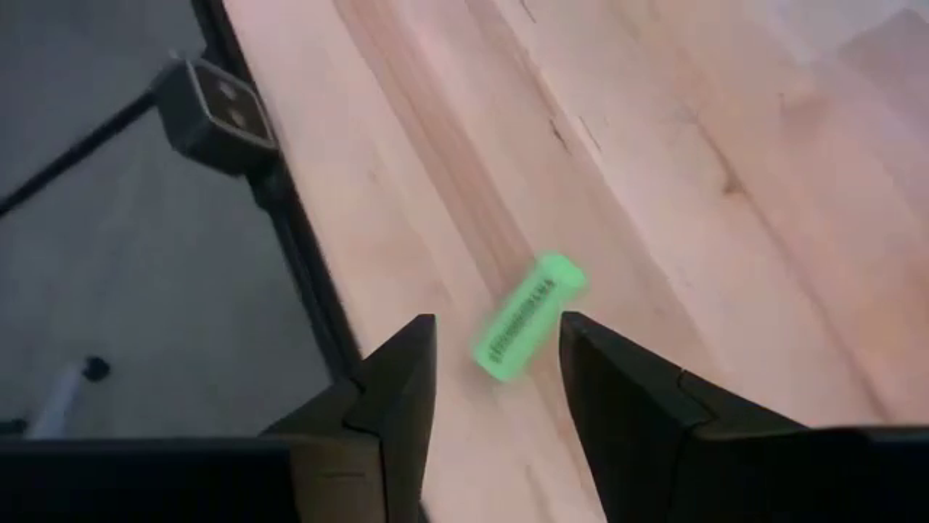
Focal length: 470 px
how far to the loose green block from the fingertips
Answer in mm. Digits only.
94

